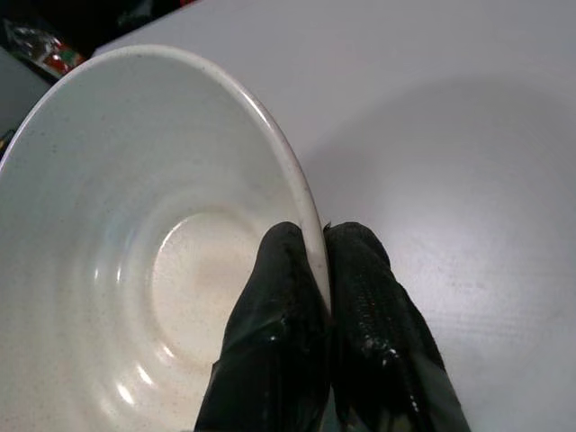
Point (544, 411) appears at a camera distance of 13.2 cm.
Between point (100, 215) and point (49, 113), the one lying at greater depth is point (100, 215).
In camera coordinates, point (76, 214) has a depth of 16.8 cm.
In this image, the depth of point (63, 256) is roughly 17.1 cm.
Along the camera's viewing axis, point (109, 240) is 17.3 cm out.
The z-distance from the camera to point (533, 76) is 20.9 cm.
